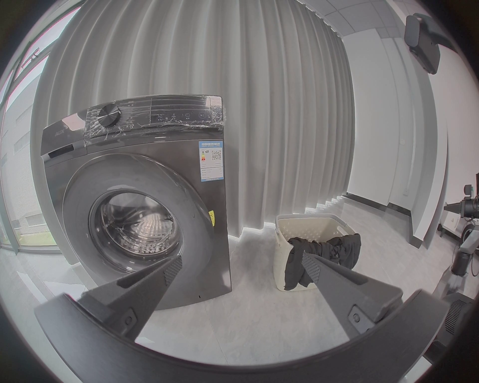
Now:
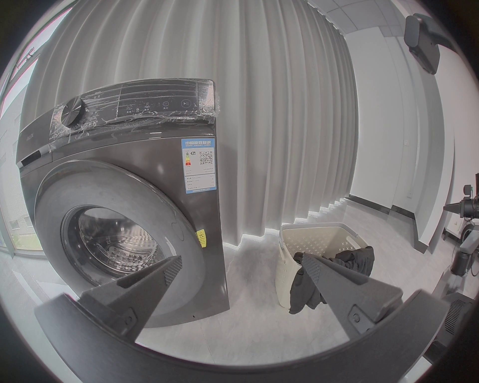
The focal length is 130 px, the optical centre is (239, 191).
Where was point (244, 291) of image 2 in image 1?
[245, 276]
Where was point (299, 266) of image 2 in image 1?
[292, 246]
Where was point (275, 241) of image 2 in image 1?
[273, 233]
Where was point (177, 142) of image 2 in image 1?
[195, 143]
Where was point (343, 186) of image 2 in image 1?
[340, 184]
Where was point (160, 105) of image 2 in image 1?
[183, 115]
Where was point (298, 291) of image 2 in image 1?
[290, 268]
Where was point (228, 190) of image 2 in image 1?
[230, 186]
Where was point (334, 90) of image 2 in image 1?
[330, 93]
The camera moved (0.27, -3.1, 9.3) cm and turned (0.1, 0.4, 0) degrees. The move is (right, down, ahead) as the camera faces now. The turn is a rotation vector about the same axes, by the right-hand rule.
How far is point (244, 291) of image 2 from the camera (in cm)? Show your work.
In image 1: (245, 276)
Lens distortion: too large to triangulate
Estimated depth ≈ 59.0 cm
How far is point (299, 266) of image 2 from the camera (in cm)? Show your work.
In image 1: (292, 246)
Lens distortion: too large to triangulate
Estimated depth ≈ 35.5 cm
